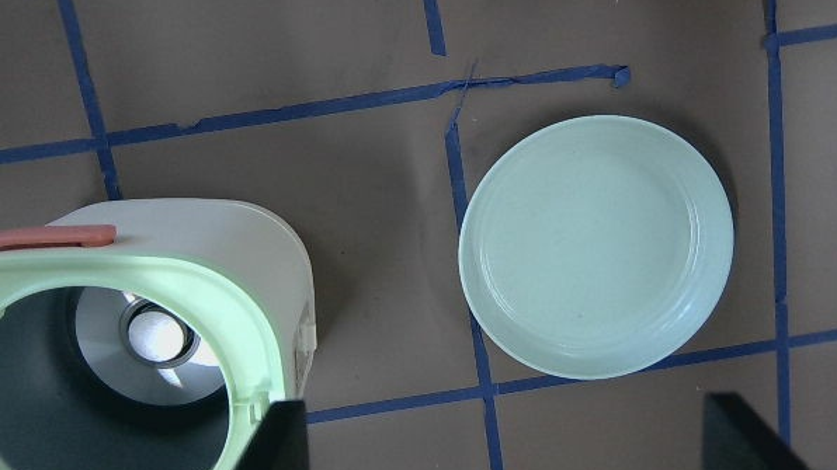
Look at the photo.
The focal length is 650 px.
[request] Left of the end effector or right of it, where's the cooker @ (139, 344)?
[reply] left
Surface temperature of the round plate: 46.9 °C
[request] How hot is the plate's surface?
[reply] The plate's surface is at 46.9 °C.
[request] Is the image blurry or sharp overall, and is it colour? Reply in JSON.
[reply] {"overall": "sharp", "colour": true}
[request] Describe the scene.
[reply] An open, pale rice cooker with a dark interior sits at the left on a grey-brown surface marked with a grid of blue lines. A round, pale plate lies to its right. Dark gripper tips show at the bottom edge of the photo.
